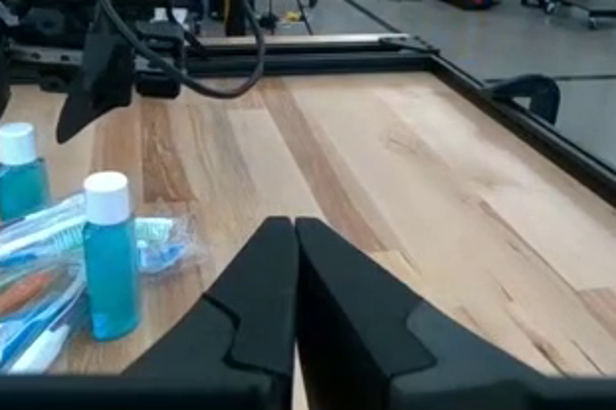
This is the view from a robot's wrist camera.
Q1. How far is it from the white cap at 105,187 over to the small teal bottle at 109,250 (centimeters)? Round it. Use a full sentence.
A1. In the real scene, the white cap at 105,187 and the small teal bottle at 109,250 are separated by 3 cm, point to point.

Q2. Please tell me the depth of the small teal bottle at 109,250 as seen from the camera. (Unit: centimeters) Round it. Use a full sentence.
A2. From where the picture was taken, the small teal bottle at 109,250 is about 33 cm away.

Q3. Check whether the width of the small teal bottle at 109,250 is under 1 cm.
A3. no

